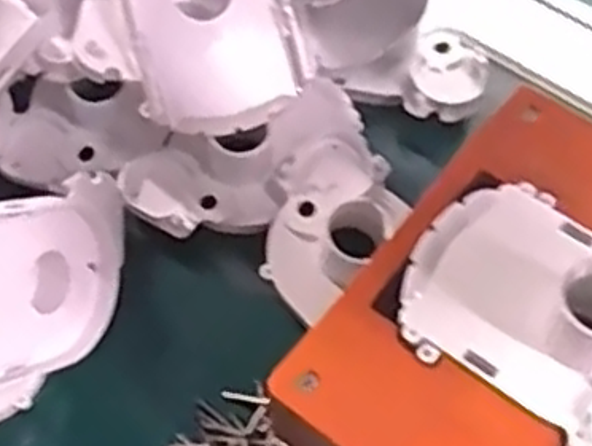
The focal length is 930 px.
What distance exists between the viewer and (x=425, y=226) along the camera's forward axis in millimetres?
312

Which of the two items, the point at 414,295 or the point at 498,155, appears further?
the point at 498,155

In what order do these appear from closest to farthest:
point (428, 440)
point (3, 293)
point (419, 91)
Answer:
point (428, 440) → point (3, 293) → point (419, 91)

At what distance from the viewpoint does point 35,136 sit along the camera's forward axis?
405 millimetres

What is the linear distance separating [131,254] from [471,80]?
167 mm

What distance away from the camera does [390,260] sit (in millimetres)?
307

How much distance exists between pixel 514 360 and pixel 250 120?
144 millimetres

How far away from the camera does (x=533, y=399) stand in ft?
0.934

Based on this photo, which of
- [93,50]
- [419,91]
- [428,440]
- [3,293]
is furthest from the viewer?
[419,91]

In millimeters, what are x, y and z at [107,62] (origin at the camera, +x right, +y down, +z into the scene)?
(-74, -63, 360)

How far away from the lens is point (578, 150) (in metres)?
0.330

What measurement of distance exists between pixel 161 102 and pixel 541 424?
0.181m

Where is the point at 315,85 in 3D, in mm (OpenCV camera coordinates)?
(8, -59, 398)

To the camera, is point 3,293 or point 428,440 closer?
point 428,440

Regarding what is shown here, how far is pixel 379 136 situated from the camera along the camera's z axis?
1.407 feet

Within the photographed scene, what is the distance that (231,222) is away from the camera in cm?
38.3

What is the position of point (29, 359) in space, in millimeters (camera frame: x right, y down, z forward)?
(-99, 50, 339)

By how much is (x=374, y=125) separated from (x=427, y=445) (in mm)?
181

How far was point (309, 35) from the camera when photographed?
40.6 centimetres

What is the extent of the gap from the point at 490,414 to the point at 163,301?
14.3 cm

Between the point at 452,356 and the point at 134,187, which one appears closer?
the point at 452,356

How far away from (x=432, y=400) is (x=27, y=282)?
151 millimetres

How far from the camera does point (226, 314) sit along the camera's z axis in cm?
36.8
